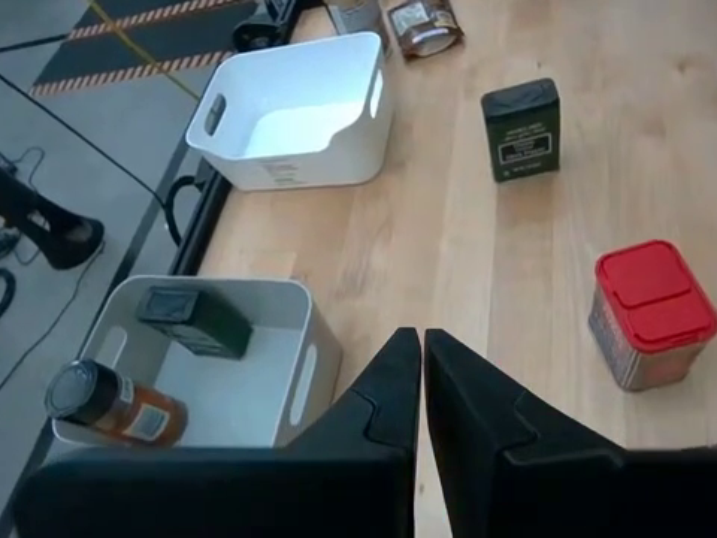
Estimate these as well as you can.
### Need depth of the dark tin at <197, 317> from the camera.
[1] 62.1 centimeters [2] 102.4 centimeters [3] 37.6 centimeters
3

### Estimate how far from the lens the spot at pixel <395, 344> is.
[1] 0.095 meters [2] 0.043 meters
1

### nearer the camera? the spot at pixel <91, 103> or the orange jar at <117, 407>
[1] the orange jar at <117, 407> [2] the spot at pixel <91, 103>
1

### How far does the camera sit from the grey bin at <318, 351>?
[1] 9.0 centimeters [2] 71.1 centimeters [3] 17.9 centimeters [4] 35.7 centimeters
4

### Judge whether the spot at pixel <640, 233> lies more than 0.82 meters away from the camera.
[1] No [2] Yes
1

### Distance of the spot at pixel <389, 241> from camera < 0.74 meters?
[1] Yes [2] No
1

